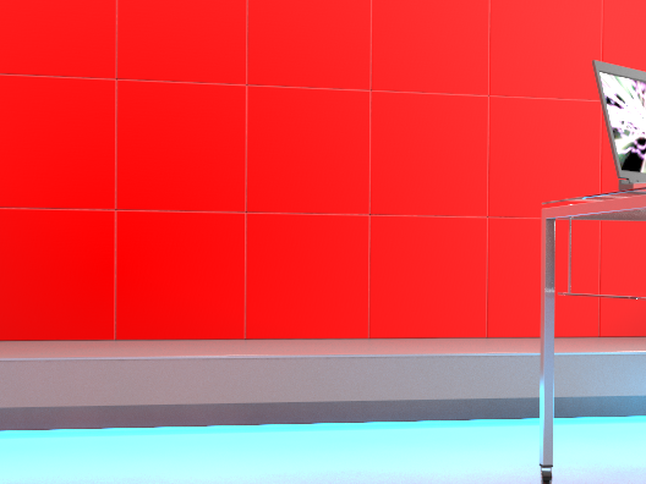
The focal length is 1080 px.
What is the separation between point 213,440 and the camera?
10.9 feet

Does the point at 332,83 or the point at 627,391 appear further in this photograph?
the point at 332,83

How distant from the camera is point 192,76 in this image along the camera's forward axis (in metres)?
4.24

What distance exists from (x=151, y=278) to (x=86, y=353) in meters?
0.73

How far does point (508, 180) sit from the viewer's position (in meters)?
4.48

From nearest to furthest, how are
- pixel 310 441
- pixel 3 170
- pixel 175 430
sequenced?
pixel 310 441 < pixel 175 430 < pixel 3 170

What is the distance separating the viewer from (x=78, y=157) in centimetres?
416

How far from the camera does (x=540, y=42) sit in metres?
4.52

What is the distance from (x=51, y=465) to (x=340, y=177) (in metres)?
1.86

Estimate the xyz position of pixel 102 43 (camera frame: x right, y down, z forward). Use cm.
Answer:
(-84, -76, 418)

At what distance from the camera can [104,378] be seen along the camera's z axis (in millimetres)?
3370

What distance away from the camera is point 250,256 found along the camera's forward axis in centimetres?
427

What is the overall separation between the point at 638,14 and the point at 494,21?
64cm

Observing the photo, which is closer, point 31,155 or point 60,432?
point 60,432

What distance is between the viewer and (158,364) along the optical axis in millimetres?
3403

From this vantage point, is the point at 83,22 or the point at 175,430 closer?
the point at 175,430

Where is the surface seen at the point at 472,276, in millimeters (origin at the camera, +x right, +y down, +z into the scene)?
(616, 144, 4443)

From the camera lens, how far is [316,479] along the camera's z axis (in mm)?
2705

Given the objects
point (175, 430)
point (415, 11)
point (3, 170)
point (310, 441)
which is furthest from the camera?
point (415, 11)

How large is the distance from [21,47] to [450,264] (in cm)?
187

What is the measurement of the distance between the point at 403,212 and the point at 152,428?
1.42m

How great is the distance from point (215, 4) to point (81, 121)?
0.69 m

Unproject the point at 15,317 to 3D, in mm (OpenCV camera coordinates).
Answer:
(-1156, 284, 4097)
